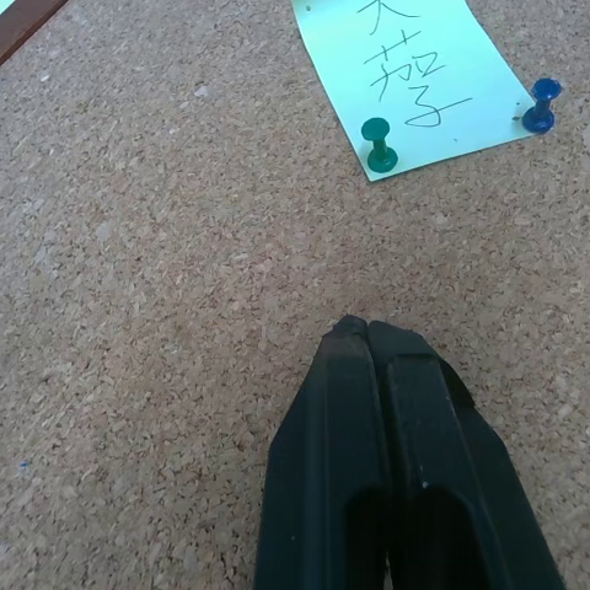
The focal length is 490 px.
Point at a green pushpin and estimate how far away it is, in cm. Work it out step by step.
Pixel: (380, 145)
Edges: (374, 119), (385, 172)
Size in the image = sqrt((385 - 374)**2 + (172 - 119)**2) = 54 px
Real size ~ 1.4 cm
Distance = focal length * real size / size in the image = 490 * 1.4 / 54 = 12.7 cm
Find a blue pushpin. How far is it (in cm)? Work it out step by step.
Pixel: (538, 106)
Edges: (535, 133), (546, 79)
Size in the image = sqrt((546 - 535)**2 + (133 - 79)**2) = 55 px
Real size ~ 1.3 cm
Distance = focal length * real size / size in the image = 490 * 1.3 / 55 = 11.6 cm
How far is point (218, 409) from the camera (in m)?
0.103
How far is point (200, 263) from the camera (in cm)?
12.0
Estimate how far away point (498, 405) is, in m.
0.097
